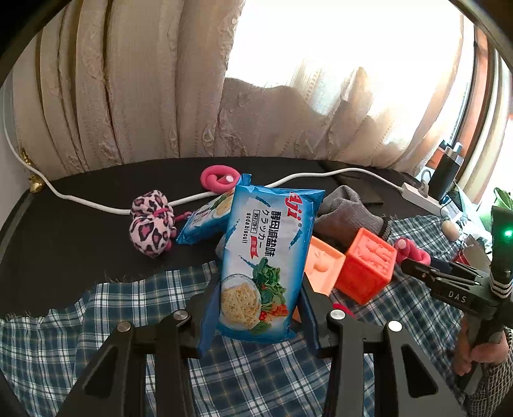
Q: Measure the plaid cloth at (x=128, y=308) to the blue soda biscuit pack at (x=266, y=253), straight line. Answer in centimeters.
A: 14.3 centimeters.
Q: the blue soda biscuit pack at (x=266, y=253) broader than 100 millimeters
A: No.
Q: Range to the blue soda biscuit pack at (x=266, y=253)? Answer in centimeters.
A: 10.1 centimeters.
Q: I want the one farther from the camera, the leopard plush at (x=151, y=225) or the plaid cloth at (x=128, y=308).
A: The leopard plush.
